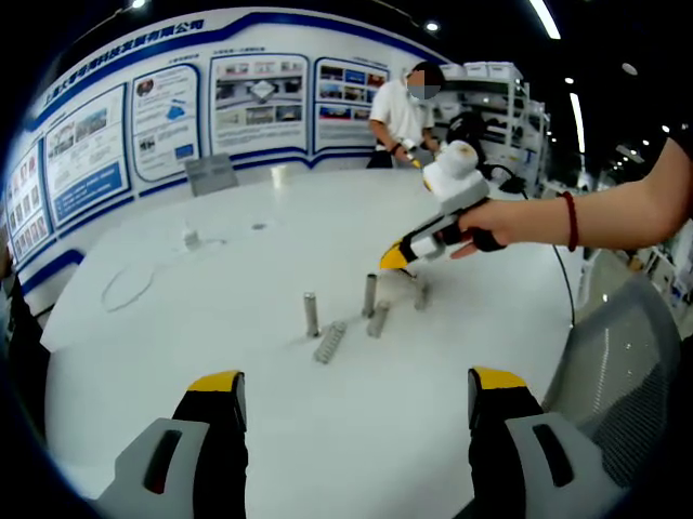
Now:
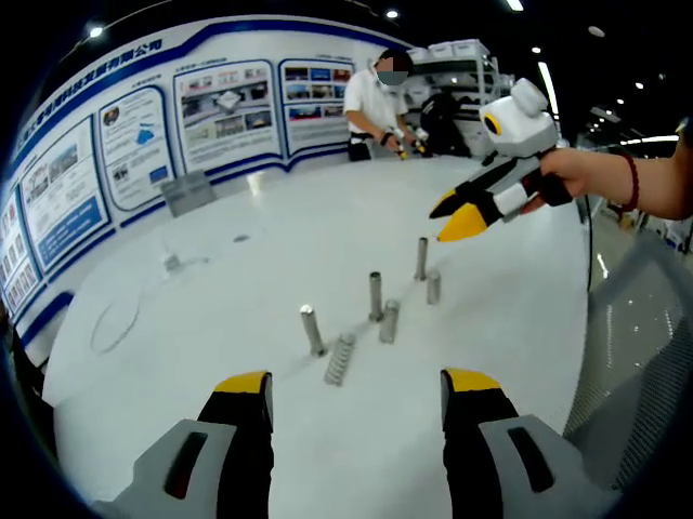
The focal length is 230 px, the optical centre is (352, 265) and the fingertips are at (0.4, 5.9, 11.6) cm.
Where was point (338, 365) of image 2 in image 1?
[328, 347]
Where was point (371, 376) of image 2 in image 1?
[355, 361]
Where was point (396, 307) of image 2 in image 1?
[387, 307]
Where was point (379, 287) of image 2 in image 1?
[374, 287]
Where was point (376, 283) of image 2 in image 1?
[372, 284]
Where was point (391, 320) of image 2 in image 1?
[380, 318]
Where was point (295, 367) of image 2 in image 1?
[289, 343]
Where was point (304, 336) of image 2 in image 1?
[303, 318]
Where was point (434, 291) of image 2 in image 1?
[422, 299]
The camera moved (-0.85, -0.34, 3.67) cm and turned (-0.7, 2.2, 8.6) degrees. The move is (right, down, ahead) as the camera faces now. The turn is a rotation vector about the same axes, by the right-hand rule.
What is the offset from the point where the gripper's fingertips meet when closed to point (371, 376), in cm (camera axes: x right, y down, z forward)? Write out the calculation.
In image 1: (355, 361)
Lens distortion: too large to triangulate
Depth ≈ 18.6 cm
Right of the camera ≈ 1.7 cm
Down from the camera ≈ 9.9 cm
From the fingertips = (right, down, depth) − fingertips = (1.7, 9.9, 18.6) − (0.4, 5.9, 11.6) = (1.3, 4.0, 7.0) cm
Between the fingers? no
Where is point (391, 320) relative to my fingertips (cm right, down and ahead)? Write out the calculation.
In image 1: (380, 318)
Lens distortion: small
With the camera's turn undone = (380, 318) rotated by (0.7, -2.2, -8.6) degrees = (378, 311)
Parallax in x = 378 − 391 = -13 px
Pixels from centre = 378 − 352 = 26 px
Depth = (focal length × move right − pixels from centre × move ahead) / parallax = (230 × (-0.85) − 26 × 3.67) / (-13) = (-195.5 − 95.42) / (-13) = -290.92 / (-13) = 22.4 cm
Right of the camera ≈ 3.9 cm
Down from the camera ≈ 5.6 cm
From the fingertips = (right, down, depth) − fingertips = (3.9, 5.6, 22.4) − (0.4, 5.9, 11.6) = (3.5, -0.3, 10.8) cm
Between the fingers? no
